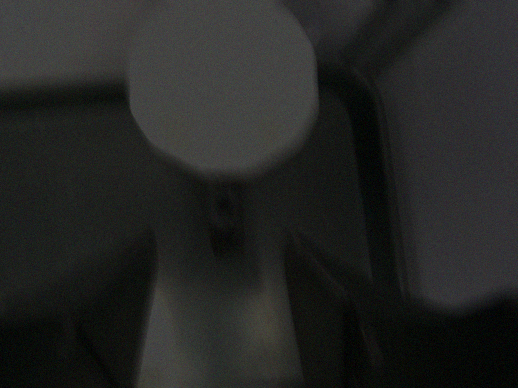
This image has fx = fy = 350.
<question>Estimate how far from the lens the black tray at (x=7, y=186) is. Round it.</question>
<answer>Its depth is about 0.24 m.</answer>
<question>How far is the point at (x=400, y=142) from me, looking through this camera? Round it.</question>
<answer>Estimated at 0.26 m.</answer>
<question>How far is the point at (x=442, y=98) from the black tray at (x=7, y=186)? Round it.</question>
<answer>That's roughly 0.30 m.</answer>
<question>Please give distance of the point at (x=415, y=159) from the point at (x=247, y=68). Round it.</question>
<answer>~0.14 m</answer>
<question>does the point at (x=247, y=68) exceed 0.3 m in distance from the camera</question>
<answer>No.</answer>
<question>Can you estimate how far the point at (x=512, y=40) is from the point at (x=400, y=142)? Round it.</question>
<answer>roughly 0.10 m</answer>
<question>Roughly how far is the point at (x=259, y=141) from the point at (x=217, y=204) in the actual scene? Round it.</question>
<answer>That's roughly 0.03 m.</answer>
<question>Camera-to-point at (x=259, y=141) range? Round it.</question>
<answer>The point at (x=259, y=141) sits about 0.15 m away.</answer>
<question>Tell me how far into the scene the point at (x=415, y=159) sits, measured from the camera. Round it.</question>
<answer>0.24 m, roughly.</answer>
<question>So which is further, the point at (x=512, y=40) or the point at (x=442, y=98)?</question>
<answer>The farther one is the point at (x=442, y=98).</answer>
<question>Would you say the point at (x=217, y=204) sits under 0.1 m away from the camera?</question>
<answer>No.</answer>
